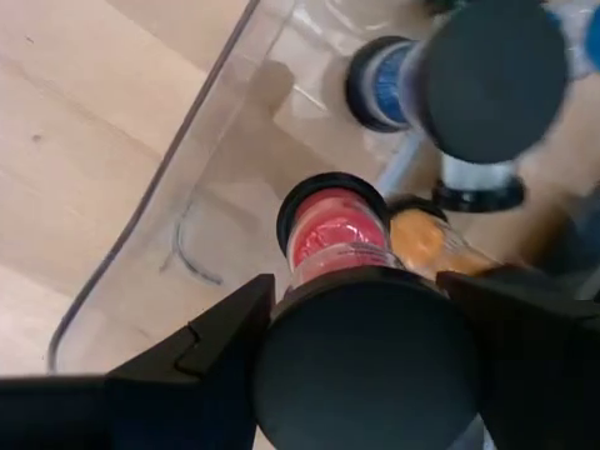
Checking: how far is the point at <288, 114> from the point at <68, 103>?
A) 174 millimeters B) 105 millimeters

B) 105 millimeters

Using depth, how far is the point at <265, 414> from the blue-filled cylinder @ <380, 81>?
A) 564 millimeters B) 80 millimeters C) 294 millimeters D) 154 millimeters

D) 154 millimeters

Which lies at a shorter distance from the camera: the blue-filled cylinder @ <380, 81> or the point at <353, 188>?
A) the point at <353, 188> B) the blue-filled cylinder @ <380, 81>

A) the point at <353, 188>

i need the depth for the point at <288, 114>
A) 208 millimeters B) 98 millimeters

A) 208 millimeters

